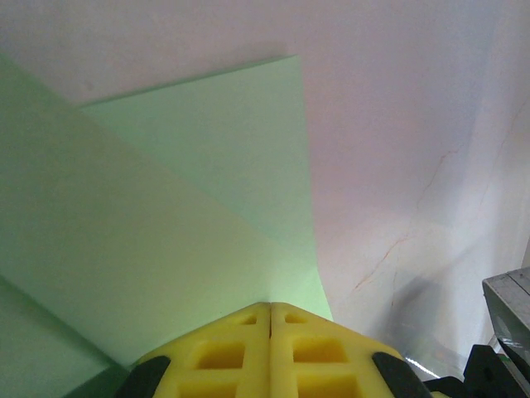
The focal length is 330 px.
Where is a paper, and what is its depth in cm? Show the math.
Position in the image: (113, 240)
Edges: (74, 328), (174, 172)
Apparent span = √((174 − 74)² + (328 − 172)²) = 185 px
Actual span ≈ 3.4 cm
Depth = focal length × actual span / apparent span = 330 × 3.4 / 185 = 6.1 cm
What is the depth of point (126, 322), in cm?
6.6
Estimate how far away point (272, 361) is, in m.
0.06
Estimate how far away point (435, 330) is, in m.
0.23
